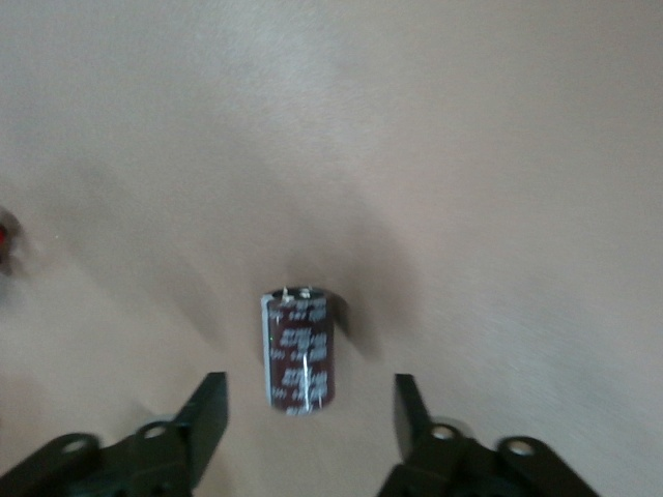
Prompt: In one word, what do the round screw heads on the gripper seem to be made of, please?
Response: Metal

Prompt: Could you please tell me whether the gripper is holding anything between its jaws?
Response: No, the gripper's jaws are open and not holding anything.

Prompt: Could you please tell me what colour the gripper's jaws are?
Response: Black

Prompt: For this image, determine the depth of the dark brown capacitor @ 300,353. Use centimetres.
Response: The depth is 15.2 cm.

Prompt: Measure the dark brown capacitor @ 300,353 to the surface at 291,341, straight line. Use centimetres.
Response: About 0.6 cm apart.

